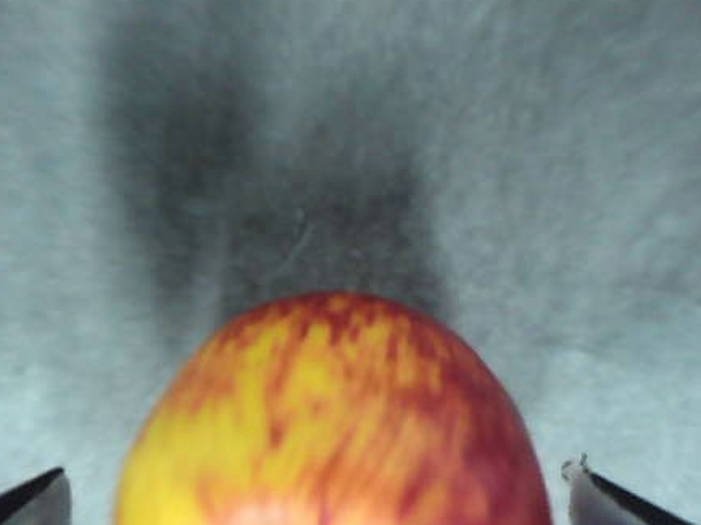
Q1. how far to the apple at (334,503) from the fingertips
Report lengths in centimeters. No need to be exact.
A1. From the fingertips, the distance to the apple at (334,503) comes to 4 centimetres.

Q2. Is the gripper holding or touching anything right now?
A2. Nothing that can be clearly seen

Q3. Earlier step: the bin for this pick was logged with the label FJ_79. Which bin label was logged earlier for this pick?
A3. FJ_79

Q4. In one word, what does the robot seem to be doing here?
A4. Grasping

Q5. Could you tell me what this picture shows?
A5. A round red and yellow fruit, probably an apple, sits at the bottom of the view in front of a blurry grey-blue surface, with dark gripper tips at the lower corners.

